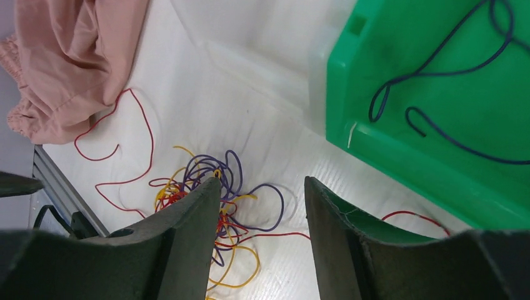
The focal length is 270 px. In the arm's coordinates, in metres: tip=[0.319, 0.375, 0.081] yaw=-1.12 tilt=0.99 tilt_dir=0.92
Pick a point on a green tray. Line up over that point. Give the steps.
Green tray: pixel (475, 103)
Spot straight below the gripper: (311, 169)
Offset right in the picture ≈ 0.097 m
Offset up in the picture ≈ 0.043 m
Picture right, in the arm's axes = (cos(yaw), sin(yaw)) = (cos(-1.12), sin(-1.12)) = (0.436, -0.900)
Picture up, in the arm's axes = (-sin(yaw), cos(yaw)) = (0.900, 0.436)
Move = offset right × picture right + offset up × picture up = 0.097 × (0.436, -0.900) + 0.043 × (0.900, 0.436) = (0.081, -0.069) m
Target = tip + move = (0.319, 0.375) + (0.081, -0.069) = (0.400, 0.306) m
Distance to move = √(0.081² + (-0.069)²) = 0.106 m
Lined up before moving (within 0.02 m)? 0.106 ≥ 0.02, so no
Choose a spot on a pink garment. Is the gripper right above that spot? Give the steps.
Pink garment: pixel (67, 57)
Spot straight below the gripper: (311, 169)
Offset right in the picture ≈ -0.313 m
Offset up in the picture ≈ 0.125 m
Picture right, in the arm's axes = (cos(yaw), sin(yaw)) = (cos(-1.12), sin(-1.12)) = (0.436, -0.900)
Picture up, in the arm's axes = (-sin(yaw), cos(yaw)) = (0.900, 0.436)
Move = offset right × picture right + offset up × picture up = -0.313 × (0.436, -0.900) + 0.125 × (0.900, 0.436) = (-0.024, 0.336) m
Target = tip + move = (0.319, 0.375) + (-0.024, 0.336) = (0.295, 0.711) m
Distance to move = √((-0.024)² + 0.336²) = 0.337 m
Lined up (within 0.02 m)? 0.337 ≥ 0.02, so no
